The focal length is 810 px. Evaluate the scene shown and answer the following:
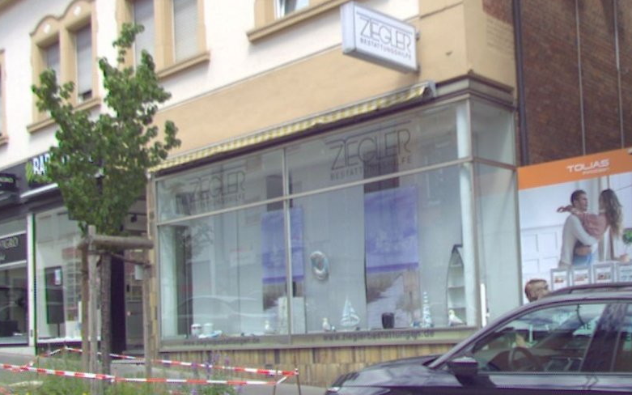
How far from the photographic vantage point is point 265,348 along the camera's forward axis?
12.7m

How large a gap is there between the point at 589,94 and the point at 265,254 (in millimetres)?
5926

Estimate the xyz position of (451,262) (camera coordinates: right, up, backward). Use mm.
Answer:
(1884, -877, -11059)

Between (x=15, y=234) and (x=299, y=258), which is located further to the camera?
(x=15, y=234)

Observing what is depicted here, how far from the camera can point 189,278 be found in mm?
15205

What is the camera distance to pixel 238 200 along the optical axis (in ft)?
47.5

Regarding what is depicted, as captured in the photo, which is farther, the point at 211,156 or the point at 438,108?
the point at 211,156

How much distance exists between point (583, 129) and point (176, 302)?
7.85 metres

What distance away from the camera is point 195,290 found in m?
15.2

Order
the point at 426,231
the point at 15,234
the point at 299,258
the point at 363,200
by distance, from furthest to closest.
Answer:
the point at 15,234 → the point at 299,258 → the point at 363,200 → the point at 426,231

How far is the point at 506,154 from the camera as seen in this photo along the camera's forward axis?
36.7 ft

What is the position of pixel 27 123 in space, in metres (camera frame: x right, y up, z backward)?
(-6.46, 1.59, -18.82)

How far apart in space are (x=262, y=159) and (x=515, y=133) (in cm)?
435

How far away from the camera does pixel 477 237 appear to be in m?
12.3

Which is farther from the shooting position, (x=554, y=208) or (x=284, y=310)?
(x=284, y=310)

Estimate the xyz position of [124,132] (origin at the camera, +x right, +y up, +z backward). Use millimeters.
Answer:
(-2193, 710, -9527)

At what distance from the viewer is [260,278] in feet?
45.6

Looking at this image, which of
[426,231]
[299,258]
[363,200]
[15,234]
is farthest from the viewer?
[15,234]

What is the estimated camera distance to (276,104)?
42.5ft

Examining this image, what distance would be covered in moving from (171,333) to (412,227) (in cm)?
563

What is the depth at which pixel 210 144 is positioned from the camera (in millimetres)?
13741

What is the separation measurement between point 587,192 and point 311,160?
460 cm

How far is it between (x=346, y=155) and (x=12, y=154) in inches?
390
